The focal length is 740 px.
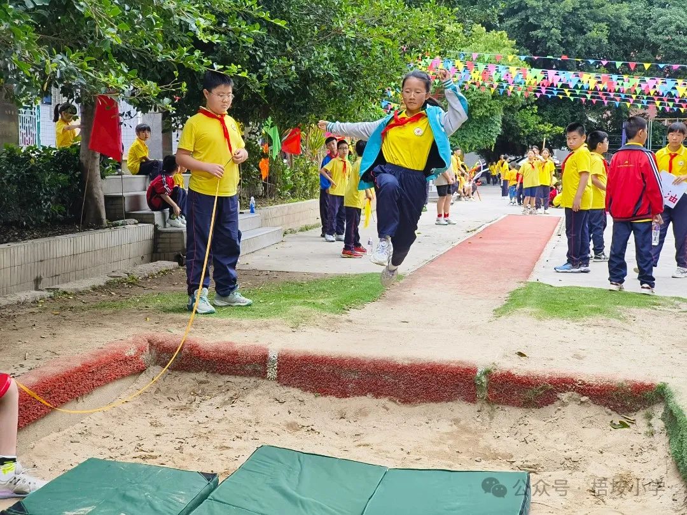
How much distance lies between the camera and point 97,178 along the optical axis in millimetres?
9359

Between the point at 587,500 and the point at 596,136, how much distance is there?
23.7 ft

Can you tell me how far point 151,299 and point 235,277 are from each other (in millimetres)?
1030

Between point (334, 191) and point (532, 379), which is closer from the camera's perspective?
point (532, 379)

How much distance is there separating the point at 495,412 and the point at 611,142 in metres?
38.2

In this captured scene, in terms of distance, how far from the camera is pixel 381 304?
714 cm

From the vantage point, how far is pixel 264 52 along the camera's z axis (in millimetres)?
8539

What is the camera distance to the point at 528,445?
432 cm

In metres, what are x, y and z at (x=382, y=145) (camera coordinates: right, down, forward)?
(0.32, -0.93, 6.08)

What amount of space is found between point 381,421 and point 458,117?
8.28ft

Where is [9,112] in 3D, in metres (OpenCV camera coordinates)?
(-4.58, -2.00, 10.12)

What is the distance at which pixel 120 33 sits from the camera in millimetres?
5266

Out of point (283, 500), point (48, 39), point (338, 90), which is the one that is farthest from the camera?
point (338, 90)

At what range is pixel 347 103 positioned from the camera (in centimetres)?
1037

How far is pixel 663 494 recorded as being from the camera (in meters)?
3.58

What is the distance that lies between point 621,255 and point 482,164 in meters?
30.6

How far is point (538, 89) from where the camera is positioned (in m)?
26.5

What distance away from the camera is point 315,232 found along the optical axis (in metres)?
14.2

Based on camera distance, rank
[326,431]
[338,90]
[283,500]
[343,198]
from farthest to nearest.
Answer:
[343,198]
[338,90]
[326,431]
[283,500]

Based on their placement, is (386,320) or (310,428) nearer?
(310,428)

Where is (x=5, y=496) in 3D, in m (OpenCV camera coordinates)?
(-1.53, 1.08, 3.34)

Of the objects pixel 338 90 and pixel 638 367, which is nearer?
pixel 638 367

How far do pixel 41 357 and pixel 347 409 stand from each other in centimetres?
200
